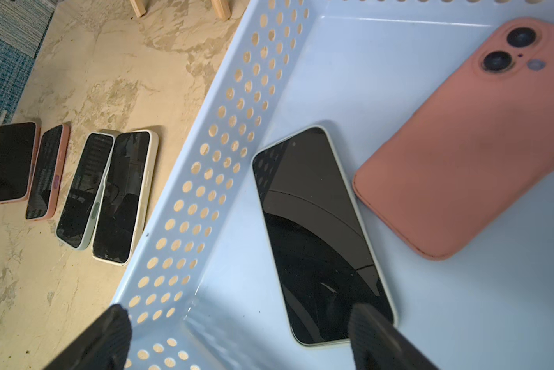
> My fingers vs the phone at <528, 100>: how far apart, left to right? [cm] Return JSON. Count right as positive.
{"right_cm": 17.6}
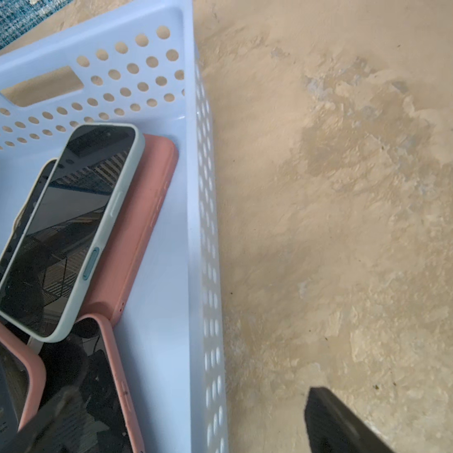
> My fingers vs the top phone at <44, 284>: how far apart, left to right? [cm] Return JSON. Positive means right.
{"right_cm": -10.8}
